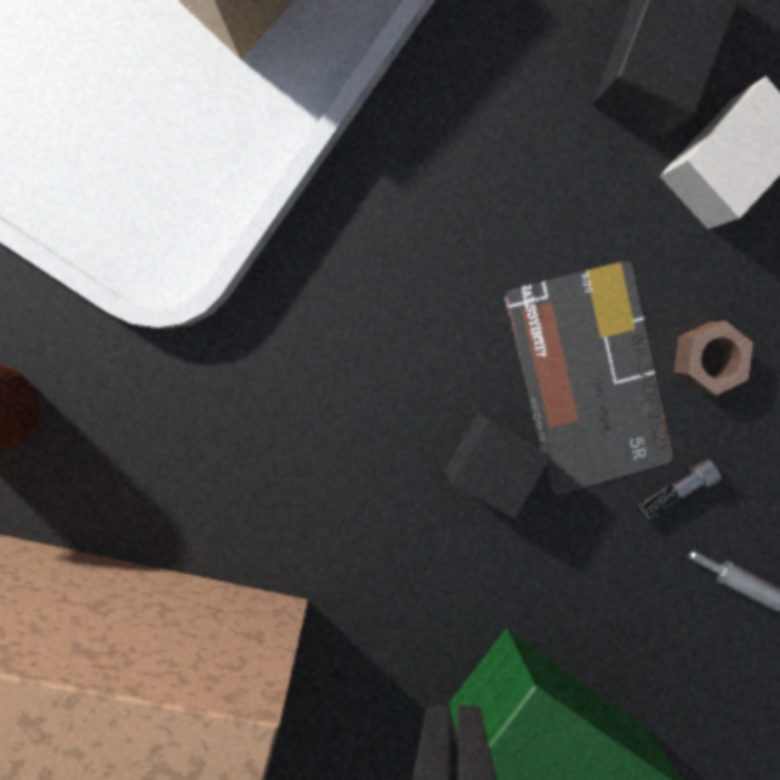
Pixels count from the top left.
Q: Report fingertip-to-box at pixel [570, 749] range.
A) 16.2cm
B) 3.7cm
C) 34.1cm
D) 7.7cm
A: A
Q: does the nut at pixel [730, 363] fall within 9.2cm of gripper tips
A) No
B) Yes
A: A
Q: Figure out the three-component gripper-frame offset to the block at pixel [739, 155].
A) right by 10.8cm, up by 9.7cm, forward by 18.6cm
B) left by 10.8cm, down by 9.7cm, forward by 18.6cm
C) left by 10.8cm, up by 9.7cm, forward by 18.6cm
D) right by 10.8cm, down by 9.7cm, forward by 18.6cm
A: A
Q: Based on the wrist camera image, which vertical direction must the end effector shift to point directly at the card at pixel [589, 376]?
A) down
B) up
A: B
